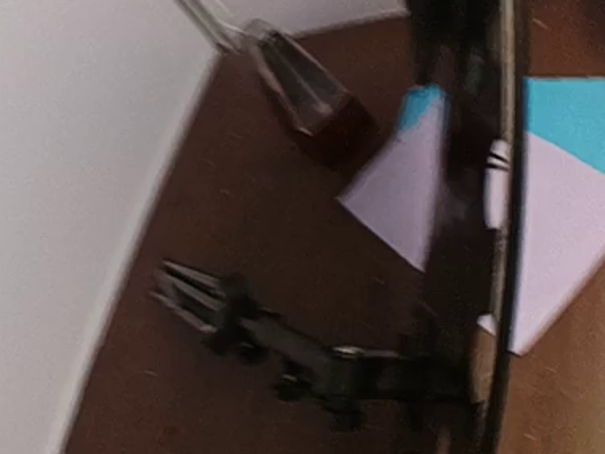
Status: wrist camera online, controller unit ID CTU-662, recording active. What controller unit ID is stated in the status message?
CTU-662
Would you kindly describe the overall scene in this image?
The blurred view shows a dark brown surface bordered on the left by a pale wall or panel, with a black jointed mechanism ending in a gripper-like tip in the lower part. A tapered object with a dark reddish-brown end appears near the top. On the right, pale and cyan sheet-like areas lie partly behind a dark vertical structure.
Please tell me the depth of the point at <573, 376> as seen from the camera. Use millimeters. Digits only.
442
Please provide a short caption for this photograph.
Black robotic arm over a dark brown surface
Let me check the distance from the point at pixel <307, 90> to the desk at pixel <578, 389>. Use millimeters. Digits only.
455
